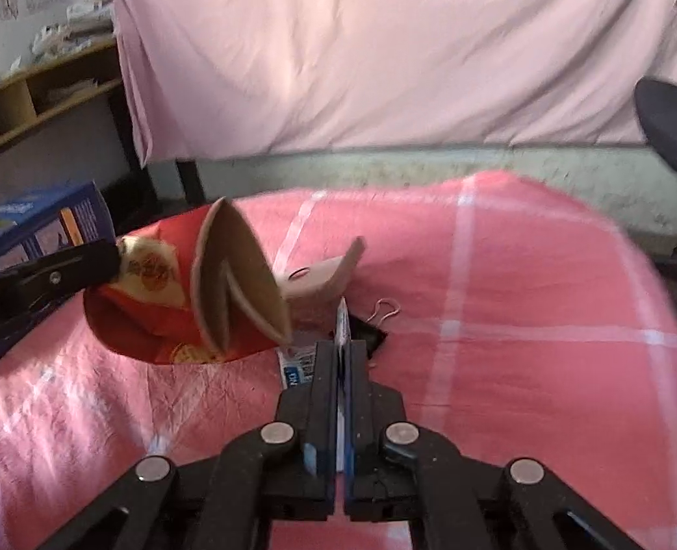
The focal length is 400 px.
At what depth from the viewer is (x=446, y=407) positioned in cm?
14.6

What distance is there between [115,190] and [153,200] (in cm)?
19.0

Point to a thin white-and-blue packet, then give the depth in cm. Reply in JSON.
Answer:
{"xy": [296, 368], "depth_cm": 16.5}

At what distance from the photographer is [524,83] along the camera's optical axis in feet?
2.717

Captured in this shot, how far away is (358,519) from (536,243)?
0.188 m

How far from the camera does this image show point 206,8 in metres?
0.937

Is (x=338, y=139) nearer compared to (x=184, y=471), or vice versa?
(x=184, y=471)

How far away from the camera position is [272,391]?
16.7 centimetres

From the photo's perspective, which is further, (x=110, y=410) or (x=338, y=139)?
(x=338, y=139)

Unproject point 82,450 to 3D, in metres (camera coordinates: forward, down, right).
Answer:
(0.141, 0.082, -0.116)

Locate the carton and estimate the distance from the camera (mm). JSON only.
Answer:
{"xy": [151, 309], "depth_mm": 156}

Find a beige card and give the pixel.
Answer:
[327,276]

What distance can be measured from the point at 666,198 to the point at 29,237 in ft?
4.493

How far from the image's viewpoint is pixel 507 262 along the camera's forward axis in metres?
0.202

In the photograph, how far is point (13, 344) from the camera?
0.211 m

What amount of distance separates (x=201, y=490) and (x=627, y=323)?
0.187 m

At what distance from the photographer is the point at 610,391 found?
130 millimetres

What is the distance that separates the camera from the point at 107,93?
3.219 ft

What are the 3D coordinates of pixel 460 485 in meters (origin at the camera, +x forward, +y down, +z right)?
(0.063, 0.039, 0.022)
